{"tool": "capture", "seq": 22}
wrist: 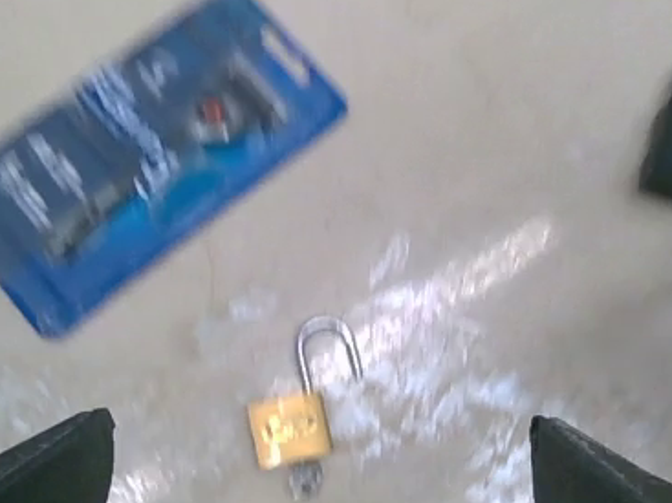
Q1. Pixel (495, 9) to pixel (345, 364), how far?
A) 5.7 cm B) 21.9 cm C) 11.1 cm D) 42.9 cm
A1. B) 21.9 cm

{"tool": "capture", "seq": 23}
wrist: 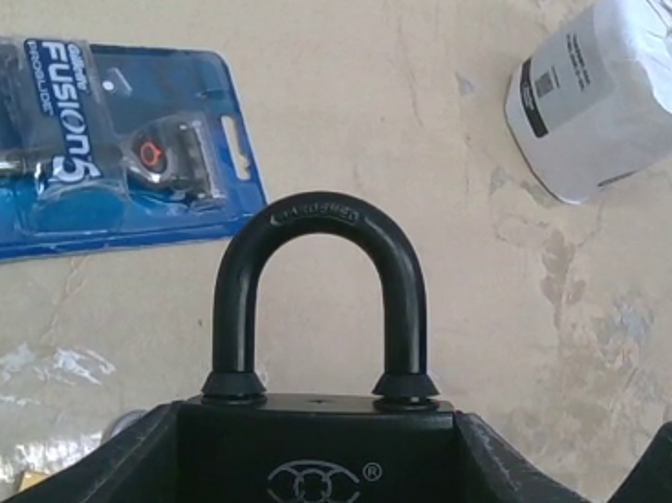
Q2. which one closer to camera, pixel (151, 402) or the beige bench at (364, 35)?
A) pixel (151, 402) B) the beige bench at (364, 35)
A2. A) pixel (151, 402)

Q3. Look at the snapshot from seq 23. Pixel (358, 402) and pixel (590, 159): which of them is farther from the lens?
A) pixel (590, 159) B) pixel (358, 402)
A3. A) pixel (590, 159)

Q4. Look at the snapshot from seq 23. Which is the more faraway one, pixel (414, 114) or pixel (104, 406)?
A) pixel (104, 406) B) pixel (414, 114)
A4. B) pixel (414, 114)

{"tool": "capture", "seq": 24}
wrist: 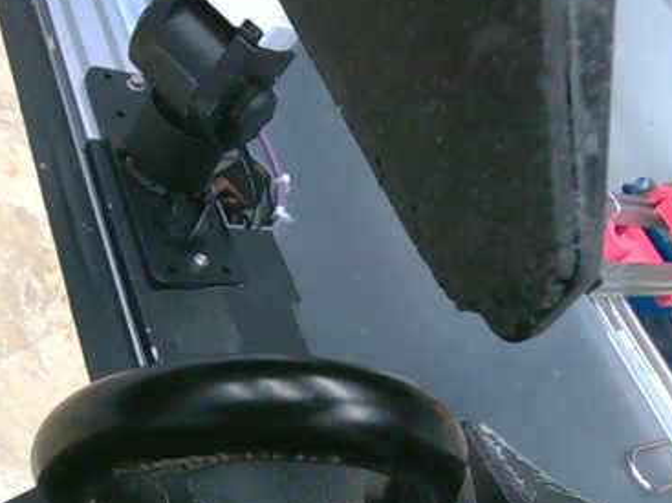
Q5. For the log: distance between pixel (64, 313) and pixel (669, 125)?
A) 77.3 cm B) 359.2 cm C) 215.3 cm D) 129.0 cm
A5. C) 215.3 cm

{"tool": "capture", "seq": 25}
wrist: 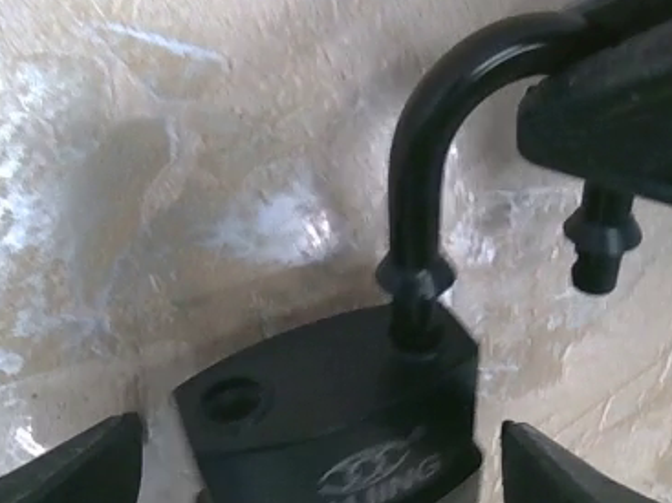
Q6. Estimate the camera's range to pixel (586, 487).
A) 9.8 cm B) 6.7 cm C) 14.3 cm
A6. A) 9.8 cm

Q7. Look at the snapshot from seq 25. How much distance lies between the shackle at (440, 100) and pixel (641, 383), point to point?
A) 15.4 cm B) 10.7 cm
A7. B) 10.7 cm

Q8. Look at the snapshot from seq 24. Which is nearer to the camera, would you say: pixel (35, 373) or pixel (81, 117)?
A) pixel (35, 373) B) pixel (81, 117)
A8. A) pixel (35, 373)

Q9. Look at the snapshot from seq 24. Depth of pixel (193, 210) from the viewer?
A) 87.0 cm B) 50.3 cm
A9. B) 50.3 cm

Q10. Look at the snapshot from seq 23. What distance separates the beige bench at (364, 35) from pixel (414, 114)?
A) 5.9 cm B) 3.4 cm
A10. A) 5.9 cm

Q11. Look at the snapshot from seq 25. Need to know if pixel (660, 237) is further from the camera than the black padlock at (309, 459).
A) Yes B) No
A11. A) Yes

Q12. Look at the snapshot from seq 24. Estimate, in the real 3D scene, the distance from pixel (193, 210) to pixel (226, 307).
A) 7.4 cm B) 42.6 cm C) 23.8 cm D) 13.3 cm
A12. A) 7.4 cm

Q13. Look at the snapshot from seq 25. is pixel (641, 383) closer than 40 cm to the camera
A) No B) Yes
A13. B) Yes

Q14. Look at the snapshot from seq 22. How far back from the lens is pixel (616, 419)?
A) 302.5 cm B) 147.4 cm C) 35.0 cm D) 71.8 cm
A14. C) 35.0 cm

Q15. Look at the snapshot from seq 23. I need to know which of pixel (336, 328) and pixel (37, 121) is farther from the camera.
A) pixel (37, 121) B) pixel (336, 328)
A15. B) pixel (336, 328)

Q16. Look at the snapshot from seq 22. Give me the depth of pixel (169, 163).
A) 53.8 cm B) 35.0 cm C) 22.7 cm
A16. B) 35.0 cm

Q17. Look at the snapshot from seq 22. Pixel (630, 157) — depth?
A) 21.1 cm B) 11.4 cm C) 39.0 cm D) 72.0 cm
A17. C) 39.0 cm

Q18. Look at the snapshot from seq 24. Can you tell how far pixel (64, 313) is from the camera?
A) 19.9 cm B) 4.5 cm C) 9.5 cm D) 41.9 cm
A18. D) 41.9 cm

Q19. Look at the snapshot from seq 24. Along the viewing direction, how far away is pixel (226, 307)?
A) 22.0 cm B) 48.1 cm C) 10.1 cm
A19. B) 48.1 cm

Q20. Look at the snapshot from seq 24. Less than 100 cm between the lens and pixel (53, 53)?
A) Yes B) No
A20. A) Yes

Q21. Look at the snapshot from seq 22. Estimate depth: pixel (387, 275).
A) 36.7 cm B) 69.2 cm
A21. A) 36.7 cm

